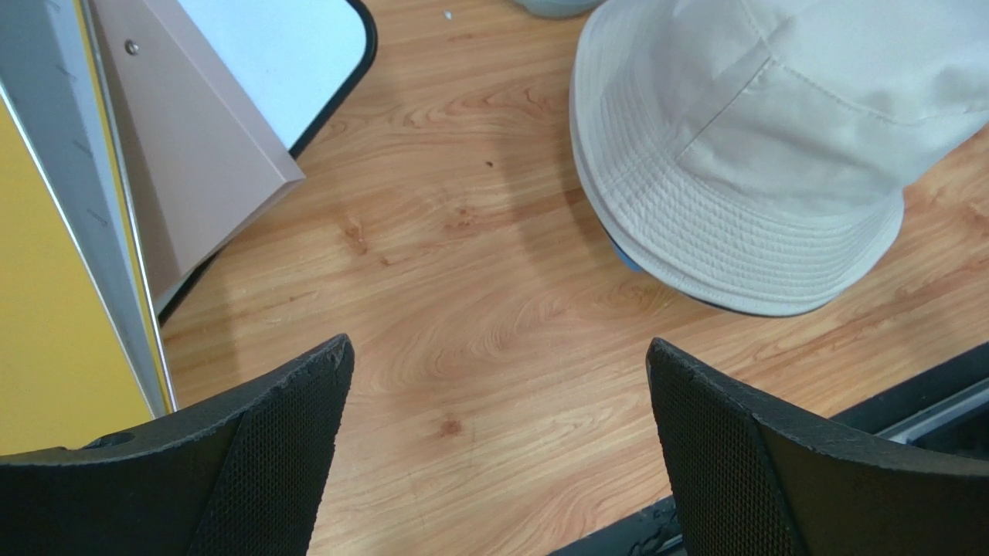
Is the hat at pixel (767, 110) further left than the gripper is?
no
In the direction the gripper is pointing, how far off is the hat?
14 cm
